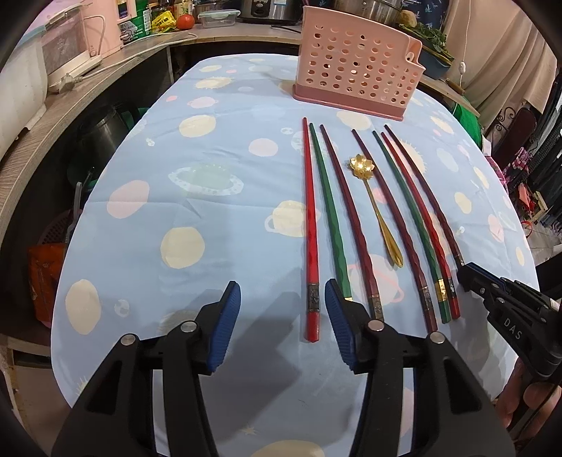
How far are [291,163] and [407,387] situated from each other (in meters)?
0.218

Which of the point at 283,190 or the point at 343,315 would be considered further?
the point at 283,190

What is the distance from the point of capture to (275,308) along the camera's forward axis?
13.4 cm

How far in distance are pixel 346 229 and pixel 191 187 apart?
13.6 cm

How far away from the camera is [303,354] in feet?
0.393

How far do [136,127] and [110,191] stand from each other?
11.5 centimetres

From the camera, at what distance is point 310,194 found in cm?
18.0

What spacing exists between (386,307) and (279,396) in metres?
0.097

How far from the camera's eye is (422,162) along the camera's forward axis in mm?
230

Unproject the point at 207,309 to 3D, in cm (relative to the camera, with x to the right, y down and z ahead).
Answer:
(-3.3, 3.6, 8.7)

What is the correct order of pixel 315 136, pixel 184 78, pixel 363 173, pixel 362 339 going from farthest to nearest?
pixel 184 78 → pixel 315 136 → pixel 363 173 → pixel 362 339

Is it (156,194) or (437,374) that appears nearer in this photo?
(437,374)

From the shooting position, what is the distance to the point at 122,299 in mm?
120

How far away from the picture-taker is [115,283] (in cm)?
12.5

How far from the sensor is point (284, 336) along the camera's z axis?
0.125 meters

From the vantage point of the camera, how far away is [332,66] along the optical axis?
0.220 metres

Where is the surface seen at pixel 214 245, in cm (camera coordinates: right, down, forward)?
(-4.9, 1.3, 15.1)
